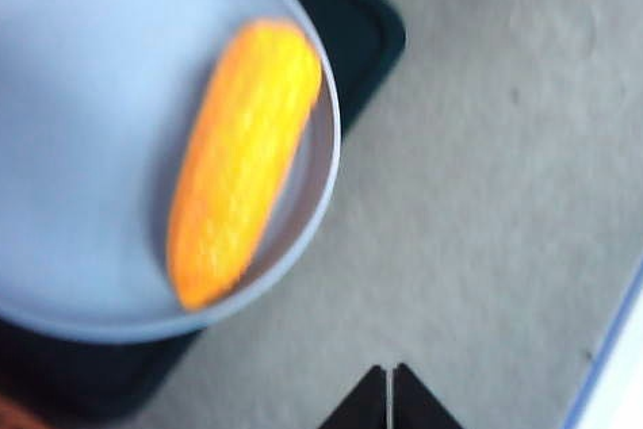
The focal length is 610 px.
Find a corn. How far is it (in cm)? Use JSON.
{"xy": [242, 157], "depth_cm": 27.5}
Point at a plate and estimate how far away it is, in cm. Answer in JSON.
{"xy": [57, 111], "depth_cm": 30.4}
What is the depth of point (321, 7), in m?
0.357
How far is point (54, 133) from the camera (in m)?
0.302
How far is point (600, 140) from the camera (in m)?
0.406
